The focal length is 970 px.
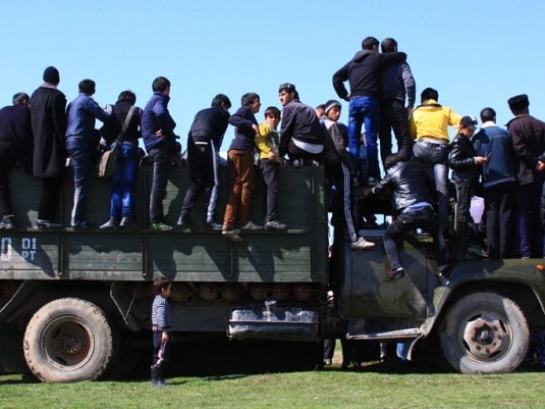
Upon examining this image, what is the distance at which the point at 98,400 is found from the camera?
10.3 m

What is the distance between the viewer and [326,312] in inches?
488

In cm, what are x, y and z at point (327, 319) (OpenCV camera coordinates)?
(70, 146, 1235)

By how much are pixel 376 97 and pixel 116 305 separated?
14.7 feet

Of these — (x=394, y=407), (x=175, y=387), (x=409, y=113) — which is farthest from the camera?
(x=409, y=113)

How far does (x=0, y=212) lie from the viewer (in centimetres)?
1215

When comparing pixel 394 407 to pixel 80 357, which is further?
pixel 80 357

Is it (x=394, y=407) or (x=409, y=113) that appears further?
(x=409, y=113)

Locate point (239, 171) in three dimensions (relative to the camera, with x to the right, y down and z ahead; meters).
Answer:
(-0.40, -0.40, 11.99)

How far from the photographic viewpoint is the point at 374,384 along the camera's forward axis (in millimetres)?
11176

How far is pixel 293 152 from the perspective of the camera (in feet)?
40.6

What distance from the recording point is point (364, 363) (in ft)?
49.8

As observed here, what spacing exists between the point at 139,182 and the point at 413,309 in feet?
12.4

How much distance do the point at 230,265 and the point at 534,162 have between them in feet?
13.5

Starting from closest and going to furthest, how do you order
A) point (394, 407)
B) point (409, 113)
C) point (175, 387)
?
point (394, 407) → point (175, 387) → point (409, 113)

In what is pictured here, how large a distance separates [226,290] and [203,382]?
1.24 m

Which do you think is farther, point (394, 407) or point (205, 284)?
point (205, 284)

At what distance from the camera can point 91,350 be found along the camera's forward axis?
12.1 metres

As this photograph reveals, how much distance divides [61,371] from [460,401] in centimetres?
511

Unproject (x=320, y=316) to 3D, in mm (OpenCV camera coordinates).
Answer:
(607, 1422, 12330)

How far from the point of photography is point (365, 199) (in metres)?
12.5

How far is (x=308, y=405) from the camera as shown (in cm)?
970

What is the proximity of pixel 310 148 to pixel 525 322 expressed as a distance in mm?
3380
